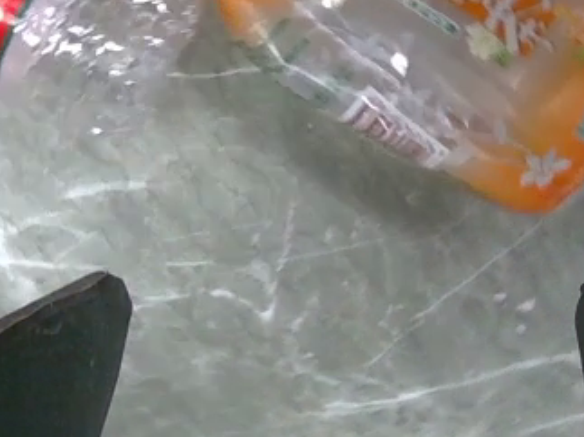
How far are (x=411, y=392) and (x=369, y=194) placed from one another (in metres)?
0.083

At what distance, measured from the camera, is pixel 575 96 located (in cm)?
22.5

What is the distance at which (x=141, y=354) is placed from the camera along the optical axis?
289 millimetres

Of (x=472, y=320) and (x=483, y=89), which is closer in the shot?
(x=483, y=89)

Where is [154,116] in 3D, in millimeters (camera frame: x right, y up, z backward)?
(-46, 35, -273)

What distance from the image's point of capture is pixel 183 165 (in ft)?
0.912

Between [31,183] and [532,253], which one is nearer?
[31,183]

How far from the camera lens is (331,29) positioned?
0.228m

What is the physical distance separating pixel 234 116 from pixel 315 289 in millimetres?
71

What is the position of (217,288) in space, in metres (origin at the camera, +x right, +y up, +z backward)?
(-0.026, -0.025, -0.289)

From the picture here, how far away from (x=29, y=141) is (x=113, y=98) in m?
0.068

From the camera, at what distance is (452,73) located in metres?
0.227

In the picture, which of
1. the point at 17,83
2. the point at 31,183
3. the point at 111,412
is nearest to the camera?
the point at 17,83

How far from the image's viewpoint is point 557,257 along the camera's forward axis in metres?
0.308

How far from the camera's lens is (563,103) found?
226 millimetres

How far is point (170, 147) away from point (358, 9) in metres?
0.086

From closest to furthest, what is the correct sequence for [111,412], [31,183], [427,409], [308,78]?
1. [308,78]
2. [31,183]
3. [111,412]
4. [427,409]

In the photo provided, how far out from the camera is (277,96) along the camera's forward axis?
27.8cm

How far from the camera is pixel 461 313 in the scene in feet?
1.004

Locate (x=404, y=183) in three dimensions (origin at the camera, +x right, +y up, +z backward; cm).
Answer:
(4.3, 1.3, -29.2)

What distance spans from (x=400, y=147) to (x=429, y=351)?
0.106 m

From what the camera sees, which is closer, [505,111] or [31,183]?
[505,111]

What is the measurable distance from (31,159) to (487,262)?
0.560 feet
